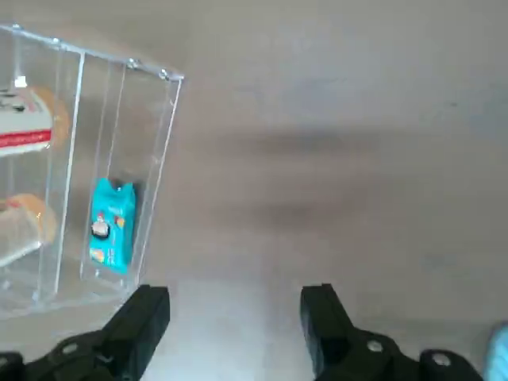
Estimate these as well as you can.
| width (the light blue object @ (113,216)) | 6 centimeters |
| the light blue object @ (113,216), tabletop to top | 4 centimeters |
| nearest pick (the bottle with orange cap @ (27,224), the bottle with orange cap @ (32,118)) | The bottle with orange cap @ (32,118) |
